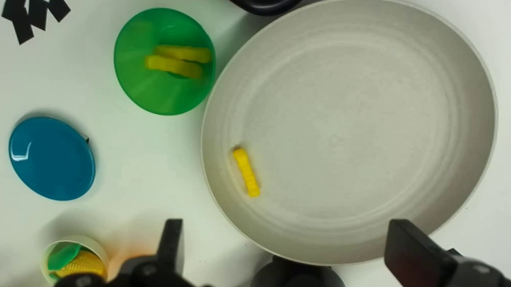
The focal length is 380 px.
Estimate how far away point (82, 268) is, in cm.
41.4
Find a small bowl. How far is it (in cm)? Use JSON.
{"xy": [77, 239], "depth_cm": 42.4}
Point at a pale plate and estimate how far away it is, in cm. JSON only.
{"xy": [353, 98], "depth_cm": 34.1}
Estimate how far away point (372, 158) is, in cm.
36.2
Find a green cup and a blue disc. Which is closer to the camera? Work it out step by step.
Green cup: pixel (166, 93), depth ≈ 29.9 cm
Blue disc: pixel (50, 153), depth ≈ 40.2 cm
Comparison: 29.9 < 40.2
Answer: green cup
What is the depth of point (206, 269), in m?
0.452
